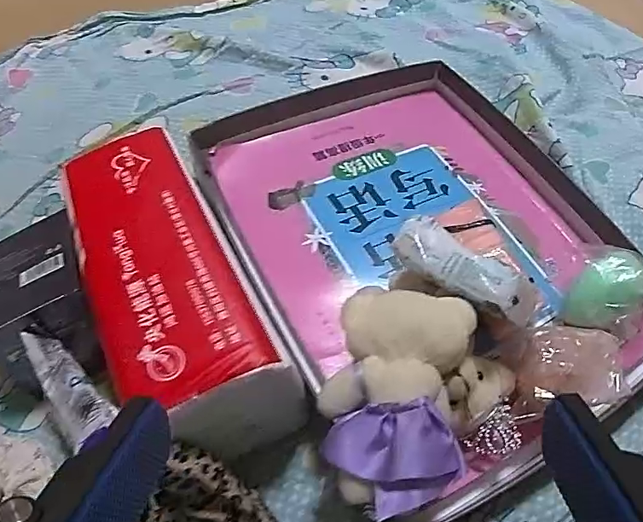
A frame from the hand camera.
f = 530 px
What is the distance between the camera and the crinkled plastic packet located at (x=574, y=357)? The estimated depth of the crinkled plastic packet located at (x=574, y=357) from the camera is 9.6 inches.
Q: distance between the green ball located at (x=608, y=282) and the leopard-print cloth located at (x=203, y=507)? The real-world distance between the green ball located at (x=608, y=282) and the leopard-print cloth located at (x=203, y=507) is approximately 10.0 inches.
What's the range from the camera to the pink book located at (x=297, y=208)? The z-distance from the camera to the pink book located at (x=297, y=208) is 14.1 inches.
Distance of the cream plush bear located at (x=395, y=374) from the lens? From where the picture was taken, the cream plush bear located at (x=395, y=374) is about 8.8 inches away.
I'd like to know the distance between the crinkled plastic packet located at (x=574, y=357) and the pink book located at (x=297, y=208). The 3D distance between the crinkled plastic packet located at (x=574, y=357) and the pink book located at (x=297, y=208) comes to 8.1 inches.
